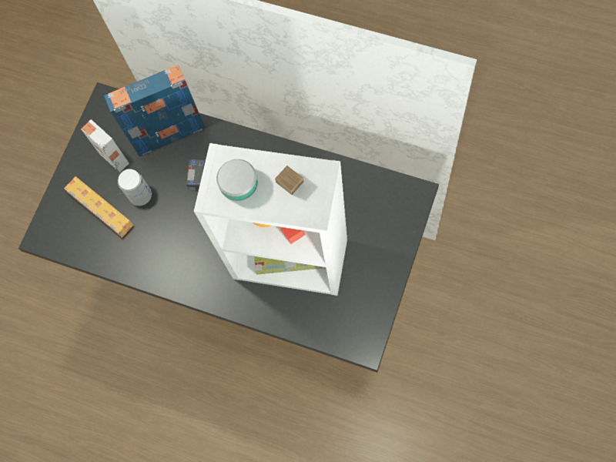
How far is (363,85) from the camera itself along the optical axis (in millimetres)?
2308

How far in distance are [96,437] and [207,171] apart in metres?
1.683

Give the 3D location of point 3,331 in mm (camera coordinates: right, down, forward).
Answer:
(-1181, 390, 3300)

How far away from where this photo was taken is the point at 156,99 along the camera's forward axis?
2222 millimetres

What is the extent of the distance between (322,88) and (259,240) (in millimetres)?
580

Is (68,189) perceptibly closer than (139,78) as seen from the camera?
Yes

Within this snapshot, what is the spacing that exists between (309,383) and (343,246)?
3.494ft

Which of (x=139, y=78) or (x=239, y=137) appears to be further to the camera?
(x=139, y=78)

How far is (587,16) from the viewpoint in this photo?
3.557m

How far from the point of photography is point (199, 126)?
2442 millimetres

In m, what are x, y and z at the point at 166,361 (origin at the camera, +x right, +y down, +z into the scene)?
(-0.534, 0.493, 3.216)

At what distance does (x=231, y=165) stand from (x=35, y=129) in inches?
80.68

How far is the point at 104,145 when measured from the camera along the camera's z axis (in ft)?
7.485

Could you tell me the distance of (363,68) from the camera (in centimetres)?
222.4

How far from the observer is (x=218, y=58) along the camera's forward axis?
8.093 feet

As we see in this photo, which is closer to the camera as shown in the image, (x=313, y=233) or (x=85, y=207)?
(x=313, y=233)

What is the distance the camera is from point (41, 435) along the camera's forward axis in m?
3.160
